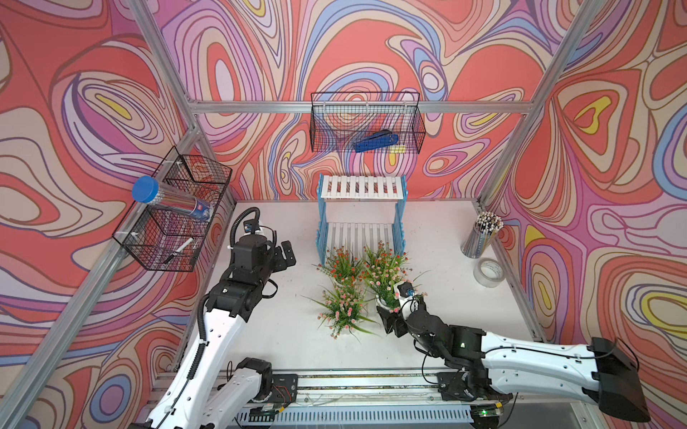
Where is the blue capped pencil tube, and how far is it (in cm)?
(166, 197), 66.3 cm
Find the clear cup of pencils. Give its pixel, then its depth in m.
(487, 223), 0.900 m
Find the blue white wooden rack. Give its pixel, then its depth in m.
(349, 218), 1.135 m
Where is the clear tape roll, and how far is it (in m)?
(488, 272), 0.985 m
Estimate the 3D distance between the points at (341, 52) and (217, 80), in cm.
41.4
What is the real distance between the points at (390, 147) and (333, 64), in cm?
32.0
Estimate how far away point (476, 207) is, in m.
1.237
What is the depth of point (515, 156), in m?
1.041
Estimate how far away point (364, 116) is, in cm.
97.1
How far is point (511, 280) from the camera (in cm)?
99.9
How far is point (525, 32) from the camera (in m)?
0.769
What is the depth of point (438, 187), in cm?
122.5
